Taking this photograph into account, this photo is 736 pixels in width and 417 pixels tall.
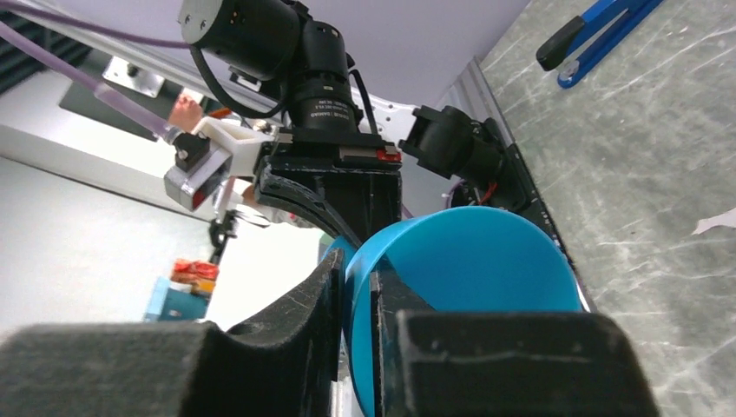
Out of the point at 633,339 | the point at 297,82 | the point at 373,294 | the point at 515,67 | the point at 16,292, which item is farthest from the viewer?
the point at 16,292

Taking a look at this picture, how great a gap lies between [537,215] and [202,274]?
2.72 metres

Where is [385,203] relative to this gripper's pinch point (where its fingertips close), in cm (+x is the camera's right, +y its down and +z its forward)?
(1.4, -2.1, 13.4)

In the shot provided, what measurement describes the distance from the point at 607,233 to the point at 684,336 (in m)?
0.11

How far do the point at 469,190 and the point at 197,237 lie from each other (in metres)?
3.06

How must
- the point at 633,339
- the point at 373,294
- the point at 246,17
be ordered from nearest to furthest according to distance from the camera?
the point at 373,294, the point at 246,17, the point at 633,339

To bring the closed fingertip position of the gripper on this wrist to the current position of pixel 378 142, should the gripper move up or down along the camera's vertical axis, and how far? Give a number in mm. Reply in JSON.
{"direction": "up", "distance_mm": 65}

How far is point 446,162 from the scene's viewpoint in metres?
0.49

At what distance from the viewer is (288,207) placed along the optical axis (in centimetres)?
27.9

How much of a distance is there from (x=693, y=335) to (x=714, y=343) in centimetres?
1.3

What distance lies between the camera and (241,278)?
279.6cm

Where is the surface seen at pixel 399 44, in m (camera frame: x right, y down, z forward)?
(0.047, -0.308, 0.715)

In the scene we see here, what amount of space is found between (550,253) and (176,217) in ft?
11.55

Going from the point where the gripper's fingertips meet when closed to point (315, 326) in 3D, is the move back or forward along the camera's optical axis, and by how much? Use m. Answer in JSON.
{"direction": "back", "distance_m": 0.080}

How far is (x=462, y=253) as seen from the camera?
0.15m

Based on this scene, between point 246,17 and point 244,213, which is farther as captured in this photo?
point 244,213

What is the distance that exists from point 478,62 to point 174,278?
8.756 feet

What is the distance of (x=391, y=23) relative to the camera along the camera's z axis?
0.69 metres

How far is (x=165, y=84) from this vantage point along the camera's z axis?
93.2 centimetres

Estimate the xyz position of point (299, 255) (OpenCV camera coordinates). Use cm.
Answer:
(-60.9, 40.0, 306.5)

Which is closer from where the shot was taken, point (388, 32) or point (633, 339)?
point (633, 339)

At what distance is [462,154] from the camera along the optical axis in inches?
19.97

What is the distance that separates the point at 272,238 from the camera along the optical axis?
3.08 metres

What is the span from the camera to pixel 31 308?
2.50 metres

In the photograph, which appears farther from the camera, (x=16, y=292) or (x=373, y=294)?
(x=16, y=292)

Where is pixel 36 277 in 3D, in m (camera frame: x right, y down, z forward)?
(-2.363, 0.496, 2.604)

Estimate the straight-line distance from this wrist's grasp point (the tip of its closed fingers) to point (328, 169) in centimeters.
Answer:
11.8
